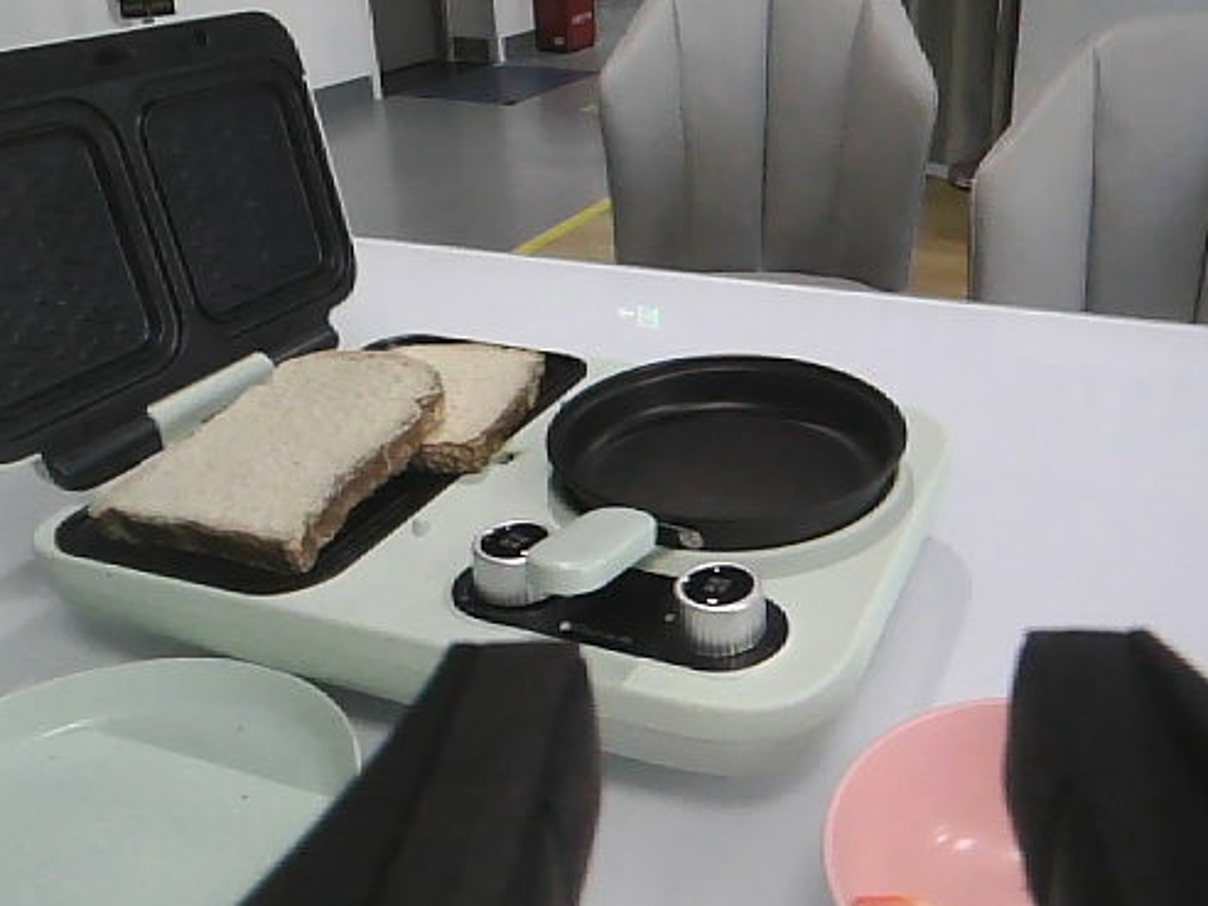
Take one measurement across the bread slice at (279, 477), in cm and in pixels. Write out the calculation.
Physical size ~ 13.3 cm
Edges: (181, 547), (434, 369)
Size in the image = sqrt((434 - 181)**2 + (547 - 369)**2) = 309 px
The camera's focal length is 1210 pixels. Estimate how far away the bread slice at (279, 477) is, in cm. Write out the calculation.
Distance from the camera = focal length * physical size / size in the image = 1210 * 13.3 / 309 = 52.1 cm
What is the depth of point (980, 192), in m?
1.262
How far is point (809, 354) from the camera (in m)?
0.832
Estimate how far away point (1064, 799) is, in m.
0.094
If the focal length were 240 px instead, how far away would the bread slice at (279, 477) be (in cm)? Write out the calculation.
Distance from the camera = focal length * physical size / size in the image = 240 * 13.3 / 309 = 10.3 cm
